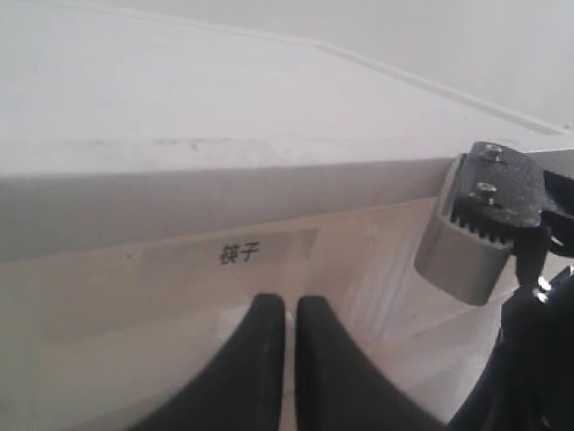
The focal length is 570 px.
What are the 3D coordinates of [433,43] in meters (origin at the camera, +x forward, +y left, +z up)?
(0.699, -0.181, 0.213)

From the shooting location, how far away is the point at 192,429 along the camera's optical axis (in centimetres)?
6.6

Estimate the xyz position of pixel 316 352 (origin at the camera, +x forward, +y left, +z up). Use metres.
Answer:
(0.090, -0.005, -0.022)

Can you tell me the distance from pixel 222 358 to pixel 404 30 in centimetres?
64.0

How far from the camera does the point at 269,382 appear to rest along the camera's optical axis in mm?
80

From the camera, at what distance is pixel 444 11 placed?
685 mm

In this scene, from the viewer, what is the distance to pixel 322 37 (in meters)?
0.598

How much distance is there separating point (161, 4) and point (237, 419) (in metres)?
0.475

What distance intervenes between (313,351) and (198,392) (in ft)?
0.067

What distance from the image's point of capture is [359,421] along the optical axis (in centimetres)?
7.0

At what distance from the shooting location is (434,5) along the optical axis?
0.670 meters

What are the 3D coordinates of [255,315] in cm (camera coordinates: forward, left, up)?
(10.2, 0.6, -1.8)

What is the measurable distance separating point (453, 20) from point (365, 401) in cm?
70.6

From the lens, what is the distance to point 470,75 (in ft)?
2.536

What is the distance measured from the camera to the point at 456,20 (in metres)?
0.704

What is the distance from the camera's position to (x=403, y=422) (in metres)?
0.070

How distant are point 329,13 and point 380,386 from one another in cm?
56.0
